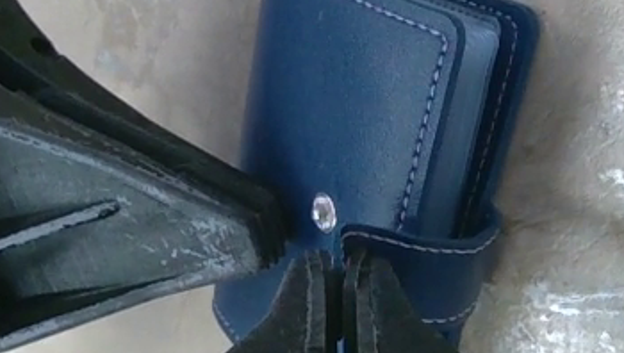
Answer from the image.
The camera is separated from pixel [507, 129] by 15.6 cm.
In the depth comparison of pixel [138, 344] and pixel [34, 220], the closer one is pixel [34, 220].
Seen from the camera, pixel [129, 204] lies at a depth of 18.0 cm.
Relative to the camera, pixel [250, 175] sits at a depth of 18.7 cm.
